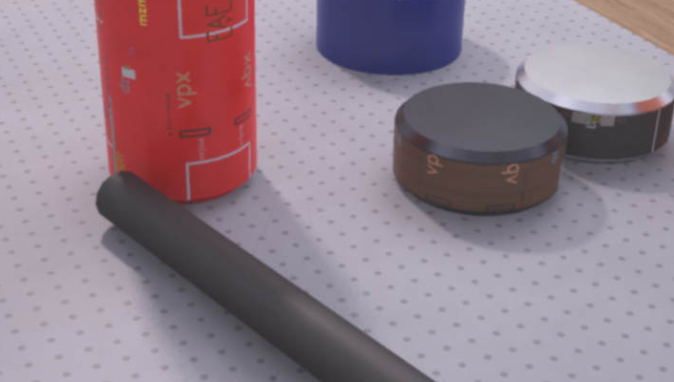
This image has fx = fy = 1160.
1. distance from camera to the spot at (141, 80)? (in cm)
52.1
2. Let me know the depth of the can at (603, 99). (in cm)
58.8
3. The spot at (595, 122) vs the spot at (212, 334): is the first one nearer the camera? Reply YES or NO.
NO.
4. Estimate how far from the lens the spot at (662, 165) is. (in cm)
60.3
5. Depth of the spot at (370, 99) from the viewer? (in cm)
66.4
